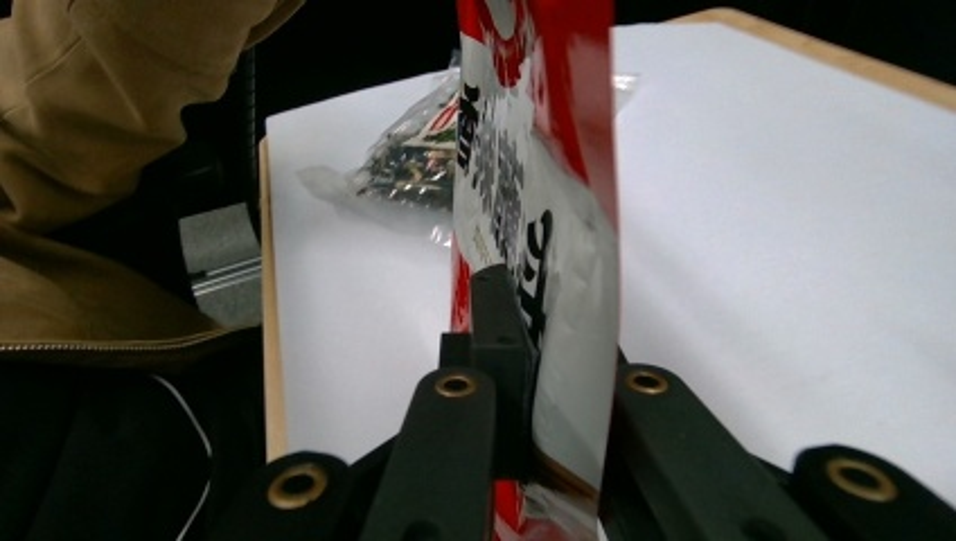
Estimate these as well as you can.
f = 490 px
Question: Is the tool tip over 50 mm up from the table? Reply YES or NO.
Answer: YES

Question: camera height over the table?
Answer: The camera is at 214 mm.

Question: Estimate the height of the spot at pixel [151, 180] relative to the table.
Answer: Its height is 16 mm.

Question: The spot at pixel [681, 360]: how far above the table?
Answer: It's 0 mm up.

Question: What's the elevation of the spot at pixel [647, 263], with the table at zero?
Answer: It's 0 mm up.

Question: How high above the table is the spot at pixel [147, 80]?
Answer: It's 117 mm up.

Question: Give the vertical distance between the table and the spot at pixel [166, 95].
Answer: Its height is 105 mm.

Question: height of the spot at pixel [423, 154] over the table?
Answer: It's 25 mm up.

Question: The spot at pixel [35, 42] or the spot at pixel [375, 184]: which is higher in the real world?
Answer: The spot at pixel [35, 42] is higher.

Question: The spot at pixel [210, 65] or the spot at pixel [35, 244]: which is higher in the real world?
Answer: The spot at pixel [210, 65] is higher.

